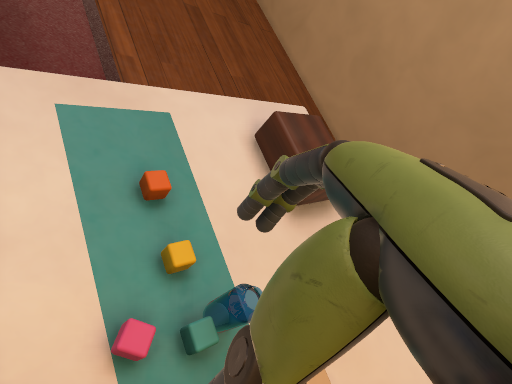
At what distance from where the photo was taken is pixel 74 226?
13.49 inches

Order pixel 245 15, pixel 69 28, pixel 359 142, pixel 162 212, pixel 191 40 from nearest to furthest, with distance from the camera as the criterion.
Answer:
pixel 359 142 < pixel 162 212 < pixel 69 28 < pixel 191 40 < pixel 245 15

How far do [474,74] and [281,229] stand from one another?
6.409 feet

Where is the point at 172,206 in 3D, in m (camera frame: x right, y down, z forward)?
(-0.113, 0.020, 0.423)

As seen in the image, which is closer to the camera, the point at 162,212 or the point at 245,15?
the point at 162,212

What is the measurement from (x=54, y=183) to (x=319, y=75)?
260.2 cm

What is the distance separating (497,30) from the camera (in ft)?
5.67

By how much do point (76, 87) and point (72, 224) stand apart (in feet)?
0.68

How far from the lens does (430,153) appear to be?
80.46 inches

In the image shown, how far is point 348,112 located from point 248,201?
245.4cm

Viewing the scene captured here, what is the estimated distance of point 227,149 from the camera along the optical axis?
1.767 feet

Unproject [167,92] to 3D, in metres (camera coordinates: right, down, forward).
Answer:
(-0.150, -0.169, 0.528)

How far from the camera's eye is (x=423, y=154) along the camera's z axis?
207.7 centimetres

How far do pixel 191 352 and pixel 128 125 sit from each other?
314 mm

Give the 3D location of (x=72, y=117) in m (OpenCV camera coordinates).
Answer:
(-0.240, -0.097, 0.407)

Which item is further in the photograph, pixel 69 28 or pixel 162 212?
pixel 69 28

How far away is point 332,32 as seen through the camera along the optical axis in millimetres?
2508

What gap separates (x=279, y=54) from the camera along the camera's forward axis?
9.180ft

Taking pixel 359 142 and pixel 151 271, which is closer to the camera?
pixel 359 142

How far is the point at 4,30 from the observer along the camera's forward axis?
53.90 inches

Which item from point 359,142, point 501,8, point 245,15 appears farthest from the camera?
point 245,15

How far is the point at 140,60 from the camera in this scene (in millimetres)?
1777

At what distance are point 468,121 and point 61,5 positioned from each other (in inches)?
93.22
